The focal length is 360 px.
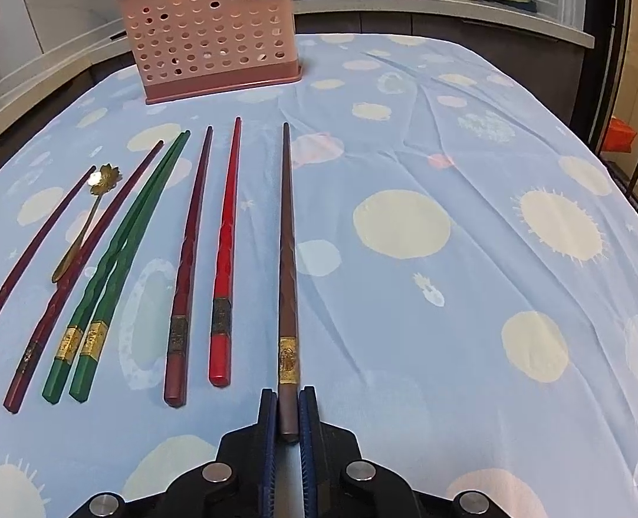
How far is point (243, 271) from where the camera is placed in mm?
170

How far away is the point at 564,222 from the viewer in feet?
0.620

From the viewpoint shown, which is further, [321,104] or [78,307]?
[321,104]

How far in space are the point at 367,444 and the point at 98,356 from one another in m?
0.121

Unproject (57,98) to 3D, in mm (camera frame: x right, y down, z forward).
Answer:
(-568, -392, 610)

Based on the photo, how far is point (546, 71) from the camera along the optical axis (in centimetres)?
75.0

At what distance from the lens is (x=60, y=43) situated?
72.3 cm

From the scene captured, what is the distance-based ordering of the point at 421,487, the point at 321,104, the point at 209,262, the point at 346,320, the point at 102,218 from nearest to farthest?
the point at 421,487 < the point at 346,320 < the point at 209,262 < the point at 102,218 < the point at 321,104

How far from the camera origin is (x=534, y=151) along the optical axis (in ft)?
0.815

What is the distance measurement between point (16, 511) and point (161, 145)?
0.914 feet

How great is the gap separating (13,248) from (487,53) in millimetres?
990

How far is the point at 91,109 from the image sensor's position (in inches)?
16.35

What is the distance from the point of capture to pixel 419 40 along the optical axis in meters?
0.493

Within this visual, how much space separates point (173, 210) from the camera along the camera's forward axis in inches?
8.27

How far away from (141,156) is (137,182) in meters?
0.045

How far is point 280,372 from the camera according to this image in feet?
0.424

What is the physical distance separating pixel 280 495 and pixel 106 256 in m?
0.158

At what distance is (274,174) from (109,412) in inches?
6.55

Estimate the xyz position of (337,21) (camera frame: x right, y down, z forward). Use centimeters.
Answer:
(5.4, -55.3, 71.6)

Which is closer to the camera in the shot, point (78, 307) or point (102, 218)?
point (78, 307)

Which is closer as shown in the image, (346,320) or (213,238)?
(346,320)

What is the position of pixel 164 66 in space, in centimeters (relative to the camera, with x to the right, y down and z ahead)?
(-16.4, -22.3, 34.3)

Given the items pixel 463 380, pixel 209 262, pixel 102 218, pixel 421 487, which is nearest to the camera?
pixel 421 487
